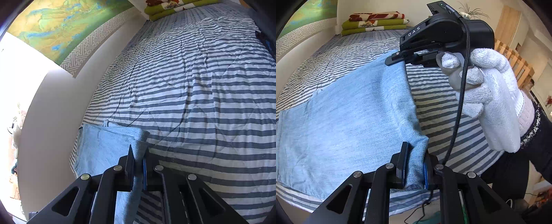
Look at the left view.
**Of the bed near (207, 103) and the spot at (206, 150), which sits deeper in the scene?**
I think the bed near (207, 103).

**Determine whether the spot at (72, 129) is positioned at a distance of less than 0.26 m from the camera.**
no

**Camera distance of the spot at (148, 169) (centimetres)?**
Looks like 8 cm.

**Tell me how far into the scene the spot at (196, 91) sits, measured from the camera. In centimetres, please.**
Somewhere near 20 cm.

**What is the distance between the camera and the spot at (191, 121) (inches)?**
Roughly 7 in.

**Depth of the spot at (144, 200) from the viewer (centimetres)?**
The camera is 16 cm from the spot at (144, 200).

